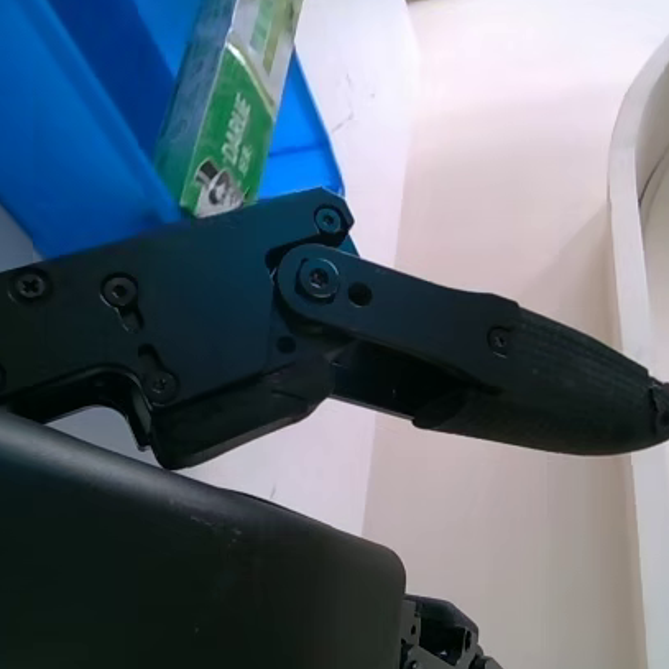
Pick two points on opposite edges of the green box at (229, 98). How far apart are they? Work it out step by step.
Real size: about 4.1 cm
Edges: (178, 86), (277, 111)
Size in the image = sqrt((277 - 178)^2 + (111 - 86)^2) = 102 px
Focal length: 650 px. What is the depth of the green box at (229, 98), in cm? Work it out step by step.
Distance = focal length * real size / size in the image = 650 * 4.1 / 102 = 26.1 cm
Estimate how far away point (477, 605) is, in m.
0.773
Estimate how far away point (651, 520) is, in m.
0.630
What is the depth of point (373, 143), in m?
0.672
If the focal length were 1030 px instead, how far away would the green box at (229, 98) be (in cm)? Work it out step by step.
Distance = focal length * real size / size in the image = 1030 * 4.1 / 102 = 41.4 cm
